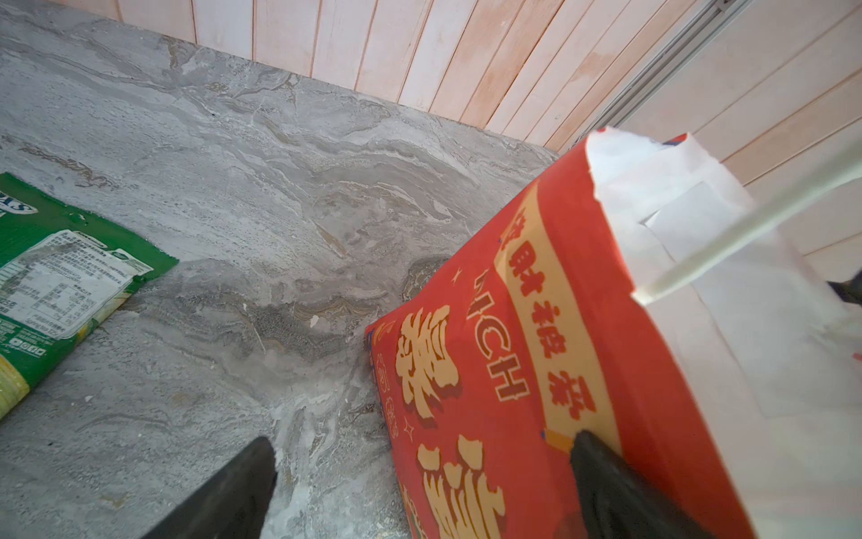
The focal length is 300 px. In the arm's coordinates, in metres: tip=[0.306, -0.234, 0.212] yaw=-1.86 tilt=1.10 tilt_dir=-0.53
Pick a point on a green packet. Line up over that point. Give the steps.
Green packet: pixel (76, 262)
Where the gripper would land: (315, 477)
Offset right in the image ~ -0.197 m
Offset up in the image ~ 0.125 m
Image right, in the arm's axes = (cos(yaw), sin(yaw)) = (cos(-1.86), sin(-1.86)) = (-0.285, -0.958)
Image up, in the arm's axes = (-sin(yaw), cos(yaw)) = (0.958, -0.285)
Move = offset right * image right + offset up * image up = -0.197 * (-0.285, -0.958) + 0.125 * (0.958, -0.285) = (0.176, 0.153) m
New position = tip + move = (0.306, -0.234) + (0.176, 0.153) = (0.482, -0.081) m
Distance to move = sqrt(0.176**2 + 0.153**2) = 0.233 m
Lined up already (within 0.02 m)? 0.233 >= 0.02, so no
